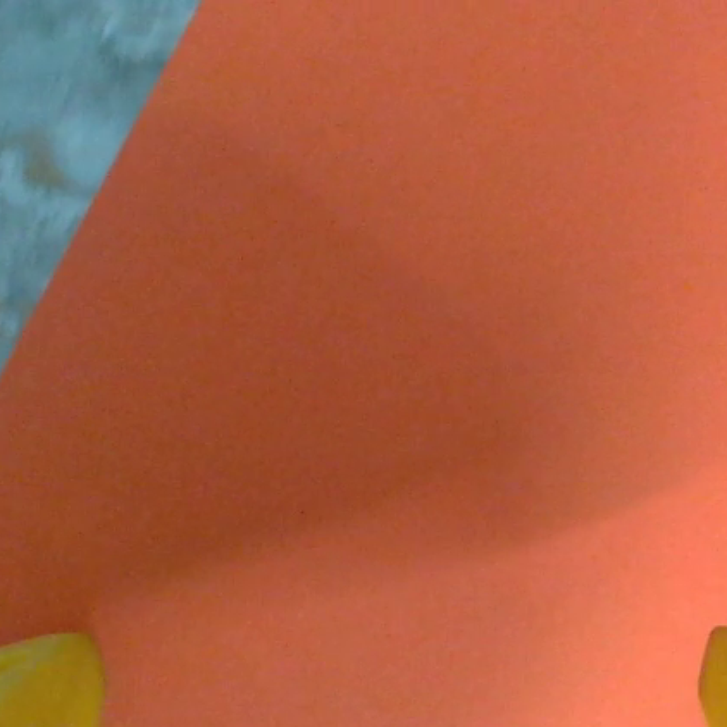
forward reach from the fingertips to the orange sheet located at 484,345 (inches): 1.0
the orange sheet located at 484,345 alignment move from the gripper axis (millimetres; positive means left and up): [-12, 38]
